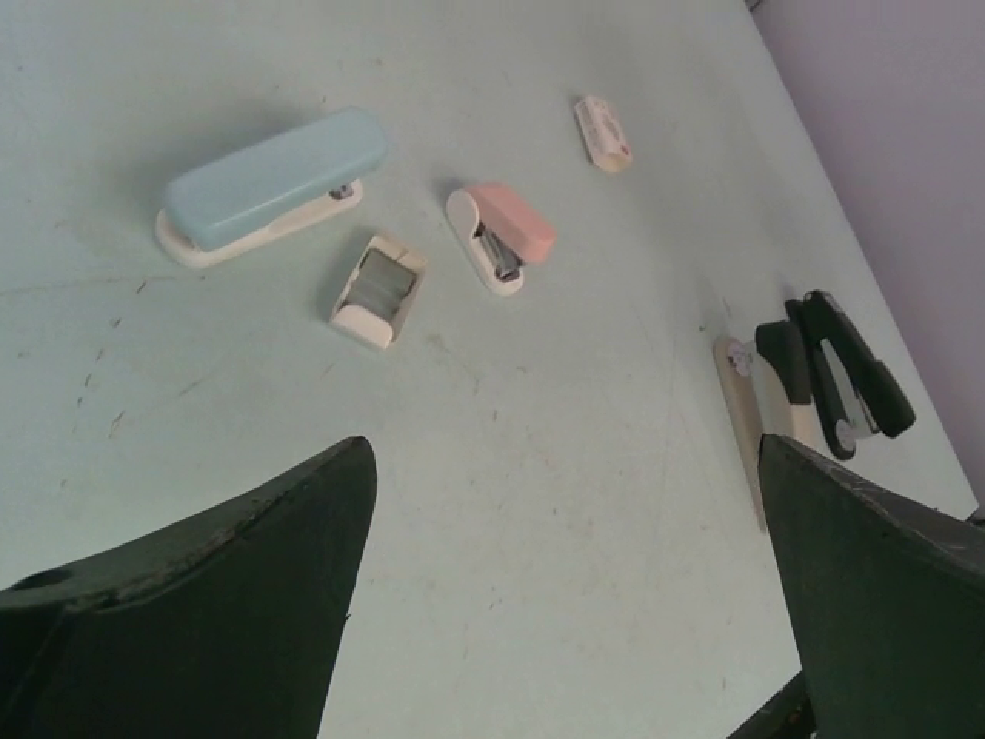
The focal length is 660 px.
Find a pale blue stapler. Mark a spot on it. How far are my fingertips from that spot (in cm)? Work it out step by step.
Where the fingertips would meet: pixel (566, 451), depth ≈ 14.9 cm
Pale blue stapler: pixel (268, 191), depth ≈ 28.3 cm
Ahead = object depth - fingertip depth = 28.3 - 14.9 = 13.4 cm
Right of the fingertips ≈ -12.9 cm
Down from the fingertips ≈ -9.5 cm
Total distance = √(ahead² + right² + down²) = √(13.4² + (-12.9)² + (-9.5)²) = 20.9 cm
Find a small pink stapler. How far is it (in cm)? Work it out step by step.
Position in the image: (504, 231)
Edges: (469, 257), (525, 201)
Apparent size = √((525 - 469)² + (257 - 201)²) = 79 px
Physical size ≈ 4.7 cm
Depth = focal length · physical size / apparent size = 660 · 4.7 / 79 = 39.3 cm
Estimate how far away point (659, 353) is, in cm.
47.5
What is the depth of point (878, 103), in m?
0.79
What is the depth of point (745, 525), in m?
0.47
